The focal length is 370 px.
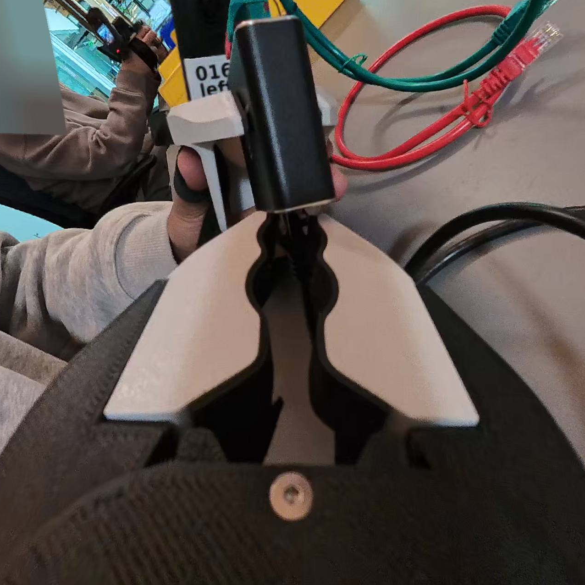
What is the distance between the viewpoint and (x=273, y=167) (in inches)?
4.26

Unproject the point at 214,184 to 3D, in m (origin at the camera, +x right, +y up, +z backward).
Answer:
(-0.033, 0.048, -0.153)

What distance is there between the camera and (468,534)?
0.05m

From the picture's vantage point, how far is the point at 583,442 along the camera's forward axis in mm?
122

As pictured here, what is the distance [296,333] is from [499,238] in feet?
0.40

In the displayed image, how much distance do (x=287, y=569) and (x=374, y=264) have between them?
0.07 m

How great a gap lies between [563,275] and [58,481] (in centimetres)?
16.6

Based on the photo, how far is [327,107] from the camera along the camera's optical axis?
12.6cm

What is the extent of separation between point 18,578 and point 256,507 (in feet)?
0.09

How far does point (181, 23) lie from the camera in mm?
204

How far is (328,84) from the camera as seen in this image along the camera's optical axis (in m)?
0.36

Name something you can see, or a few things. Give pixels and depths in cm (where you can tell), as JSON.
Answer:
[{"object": "red cord", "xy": [425, 139]}, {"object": "grey table", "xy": [568, 349], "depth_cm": 13.3}, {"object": "green cord", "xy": [426, 82]}]

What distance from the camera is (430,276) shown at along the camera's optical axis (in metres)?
0.18

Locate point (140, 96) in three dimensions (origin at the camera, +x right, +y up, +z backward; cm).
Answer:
(-40.0, 52.2, -90.2)

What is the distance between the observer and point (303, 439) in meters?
0.19
